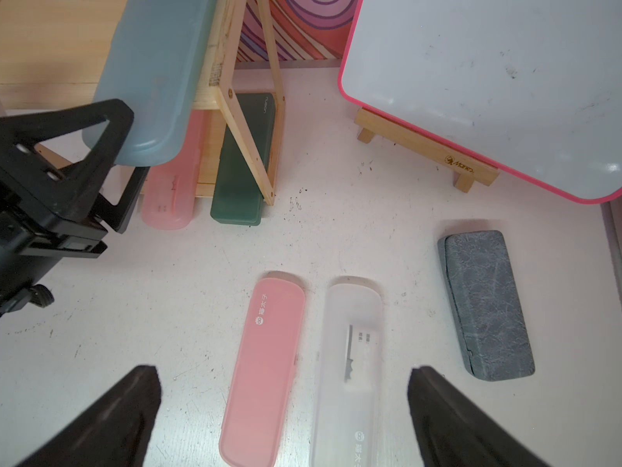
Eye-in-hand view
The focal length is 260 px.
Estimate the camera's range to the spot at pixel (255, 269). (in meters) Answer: Looking through the camera, the spot at pixel (255, 269) is about 0.385 m away.
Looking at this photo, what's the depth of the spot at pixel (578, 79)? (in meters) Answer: The spot at pixel (578, 79) is at a depth of 0.281 m.
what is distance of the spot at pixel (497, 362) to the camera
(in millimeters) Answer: From where the picture was taken, the spot at pixel (497, 362) is about 319 mm away.
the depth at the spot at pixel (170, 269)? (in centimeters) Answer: The distance from the camera to the spot at pixel (170, 269) is 38.9 cm.
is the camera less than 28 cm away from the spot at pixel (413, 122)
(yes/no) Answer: No.
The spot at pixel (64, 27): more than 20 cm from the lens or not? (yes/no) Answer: Yes.
